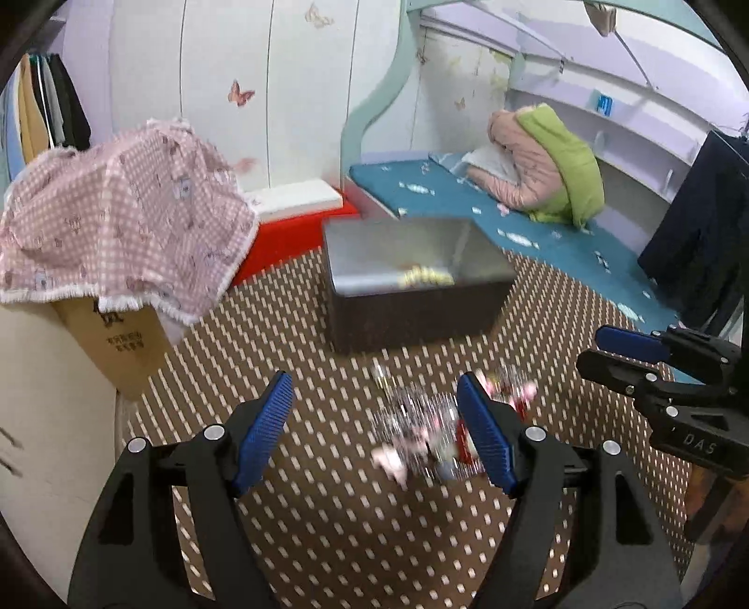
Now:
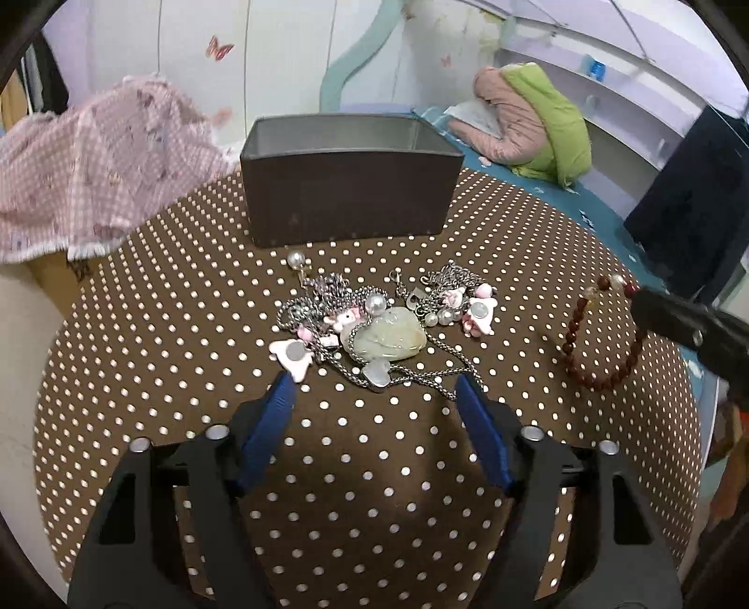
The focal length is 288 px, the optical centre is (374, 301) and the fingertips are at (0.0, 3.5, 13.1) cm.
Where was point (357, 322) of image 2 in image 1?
[439, 433]
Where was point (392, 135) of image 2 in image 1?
[443, 241]
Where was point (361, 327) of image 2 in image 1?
[444, 438]
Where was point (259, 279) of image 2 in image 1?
[347, 391]
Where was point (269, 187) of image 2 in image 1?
[352, 314]
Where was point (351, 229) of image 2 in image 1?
[419, 335]
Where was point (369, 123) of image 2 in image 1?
[423, 231]
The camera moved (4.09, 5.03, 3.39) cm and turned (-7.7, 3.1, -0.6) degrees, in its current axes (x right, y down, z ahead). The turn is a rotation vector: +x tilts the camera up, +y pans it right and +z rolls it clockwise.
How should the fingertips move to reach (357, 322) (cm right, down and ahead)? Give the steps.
Same point in image 1: (439, 433)
Lens distortion: too large to triangulate
Depth ≈ 14.7 cm
Right of the camera = (x - centre x) × depth / focal length = (357 - 374) × 14.7 / 288 = -0.9 cm
Down from the camera = (y - centre y) × depth / focal length = (322 - 301) × 14.7 / 288 = 1.1 cm
From the fingertips = (right, down, depth) - fingertips = (-0.9, 1.1, 14.7) - (0.0, 3.5, 13.1) = (-0.9, -2.4, 1.6) cm
Between the fingers? no
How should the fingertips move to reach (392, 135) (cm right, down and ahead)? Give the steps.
Same point in image 1: (443, 241)
Lens distortion: too large to triangulate
Depth ≈ 23.0 cm
Right of the camera ≈ 1.6 cm
Down from the camera ≈ -15.1 cm
From the fingertips = (right, down, depth) - fingertips = (1.6, -15.1, 23.0) - (0.0, 3.5, 13.1) = (1.6, -18.6, 9.9) cm
Between the fingers? no
